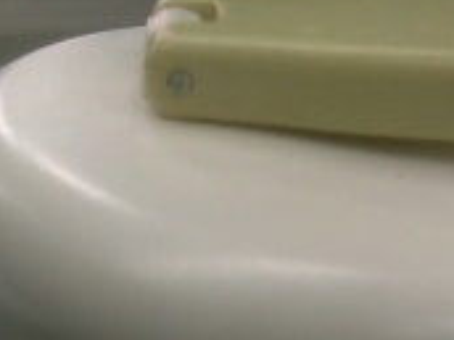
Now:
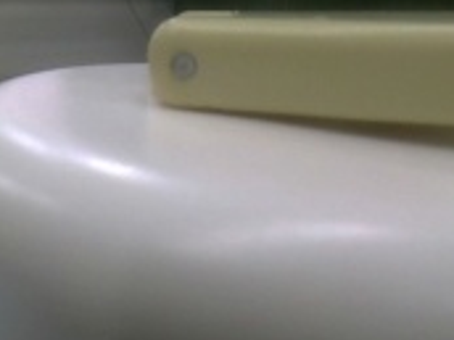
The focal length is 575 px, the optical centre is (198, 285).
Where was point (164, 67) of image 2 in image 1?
moved
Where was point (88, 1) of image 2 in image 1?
out of view
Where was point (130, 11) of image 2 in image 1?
out of view
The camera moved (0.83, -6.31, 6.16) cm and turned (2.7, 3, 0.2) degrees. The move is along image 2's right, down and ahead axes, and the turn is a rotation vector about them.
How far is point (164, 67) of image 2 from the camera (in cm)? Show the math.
In image 1: it moved, so can't triangulate
Depth ~ 6.5 cm
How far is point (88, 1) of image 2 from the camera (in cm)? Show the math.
In image 1: out of view, so can't triangulate
Depth ~ 133.7 cm
